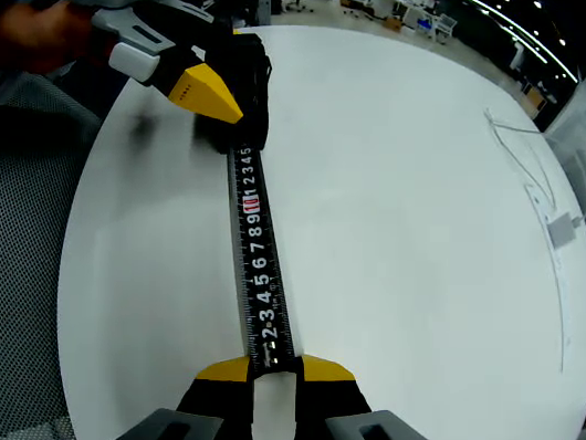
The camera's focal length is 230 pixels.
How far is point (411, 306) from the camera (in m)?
0.134
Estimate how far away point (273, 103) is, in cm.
20.3
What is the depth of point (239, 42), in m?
0.121
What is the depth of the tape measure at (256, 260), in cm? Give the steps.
Physical size ≈ 2.3 cm
Edges: (236, 264), (276, 257)
Apparent size = √((276 − 236)² + (264 − 257)²) = 41 px
Distance from the camera = focal length × physical size ÷ apparent size = 230 × 2.3 ÷ 41 = 12.9 cm
